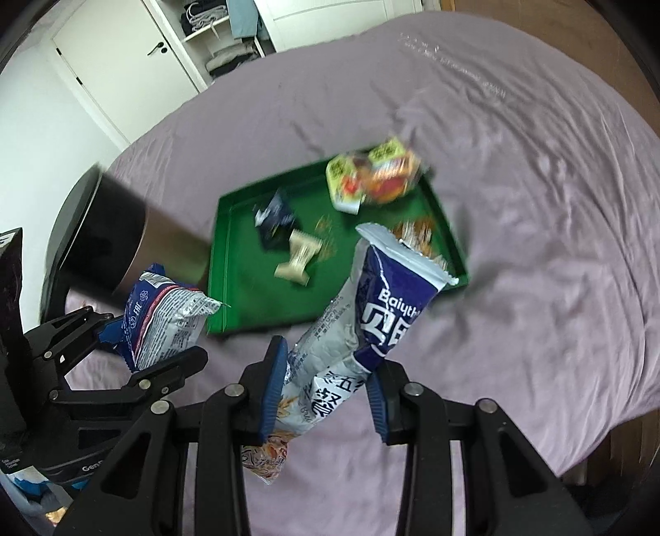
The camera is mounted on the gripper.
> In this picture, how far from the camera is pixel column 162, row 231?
24.5 cm
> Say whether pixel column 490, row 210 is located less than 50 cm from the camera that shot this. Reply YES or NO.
YES
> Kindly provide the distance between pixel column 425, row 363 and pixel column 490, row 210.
20.0 cm
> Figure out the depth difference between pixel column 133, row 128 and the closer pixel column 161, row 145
84.1 cm
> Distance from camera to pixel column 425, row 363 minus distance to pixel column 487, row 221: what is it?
-3.4 cm
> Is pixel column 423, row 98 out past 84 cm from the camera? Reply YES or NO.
NO
